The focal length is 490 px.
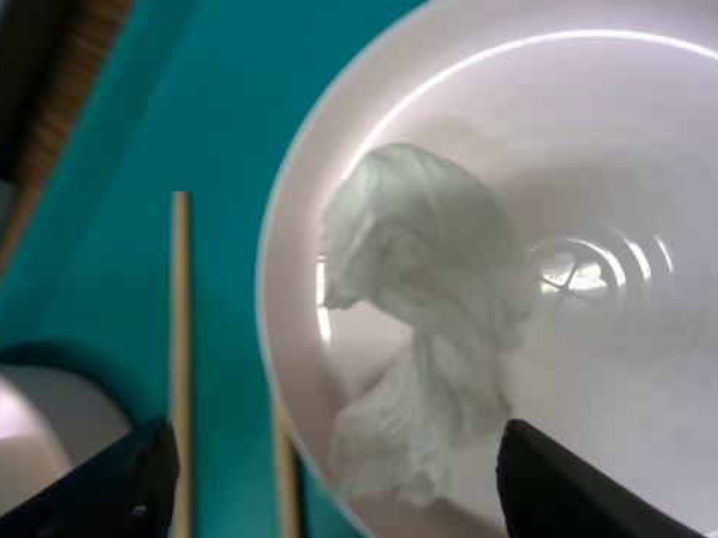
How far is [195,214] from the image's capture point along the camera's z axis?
0.621ft

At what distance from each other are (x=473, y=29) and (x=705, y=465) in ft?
0.473

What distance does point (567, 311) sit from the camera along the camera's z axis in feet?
0.500

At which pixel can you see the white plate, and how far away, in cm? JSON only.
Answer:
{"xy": [652, 224], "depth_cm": 14.8}

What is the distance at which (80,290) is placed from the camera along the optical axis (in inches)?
7.99

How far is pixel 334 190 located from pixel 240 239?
0.045 m

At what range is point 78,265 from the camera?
8.01 inches

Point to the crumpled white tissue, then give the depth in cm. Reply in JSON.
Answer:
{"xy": [422, 299], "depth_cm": 15.6}

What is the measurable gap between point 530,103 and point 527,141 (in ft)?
0.038

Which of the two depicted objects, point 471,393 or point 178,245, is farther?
point 178,245

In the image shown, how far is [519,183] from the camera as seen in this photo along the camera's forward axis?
0.156 metres

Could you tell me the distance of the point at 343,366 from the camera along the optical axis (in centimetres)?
16.6

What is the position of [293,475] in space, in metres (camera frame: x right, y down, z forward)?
(-0.024, 0.075, 0.175)

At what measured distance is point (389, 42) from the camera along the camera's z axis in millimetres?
152

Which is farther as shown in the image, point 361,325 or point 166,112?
point 166,112

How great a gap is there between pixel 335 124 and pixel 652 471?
14.2 centimetres

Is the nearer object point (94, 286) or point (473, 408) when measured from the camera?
point (473, 408)

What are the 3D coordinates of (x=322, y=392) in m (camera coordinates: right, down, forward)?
(-0.012, 0.041, 0.162)

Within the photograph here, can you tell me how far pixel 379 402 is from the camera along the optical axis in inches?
6.41
